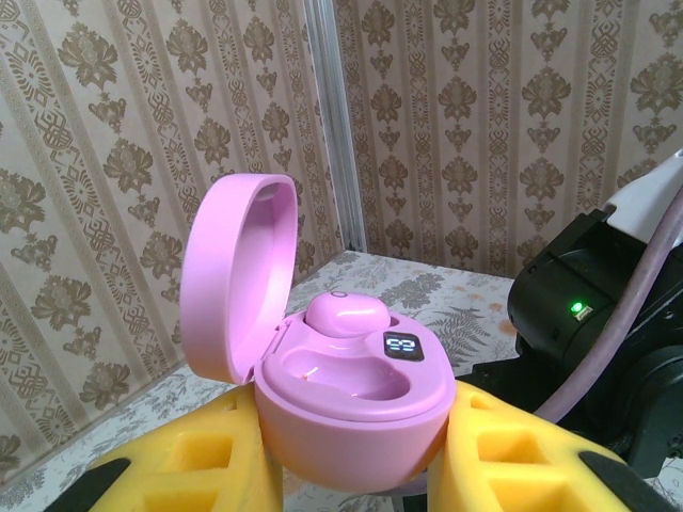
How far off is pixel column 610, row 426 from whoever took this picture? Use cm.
16.2 cm
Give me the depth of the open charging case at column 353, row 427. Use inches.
2.5 in
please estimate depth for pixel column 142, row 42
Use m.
0.550 m
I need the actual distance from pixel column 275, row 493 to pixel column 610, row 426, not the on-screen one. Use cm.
14.8 cm
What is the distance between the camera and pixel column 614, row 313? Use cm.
15.1 cm
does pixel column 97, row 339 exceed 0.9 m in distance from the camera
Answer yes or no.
No
